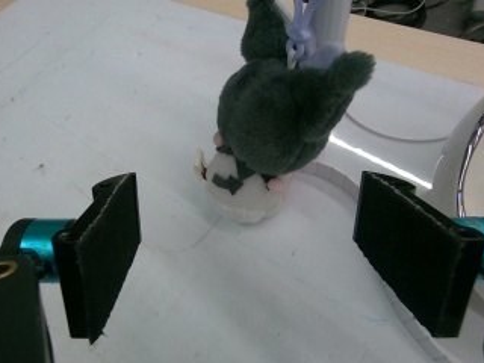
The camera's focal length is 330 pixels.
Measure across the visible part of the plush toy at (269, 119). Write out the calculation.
Real size: about 5.9 cm
Opposite edges: (222, 92), (321, 148)
Size in pixels = sqrt((321 - 222)^2 + (148 - 92)^2) = 114 px
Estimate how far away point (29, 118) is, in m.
0.327
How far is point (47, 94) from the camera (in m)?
0.343
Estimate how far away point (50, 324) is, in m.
0.212
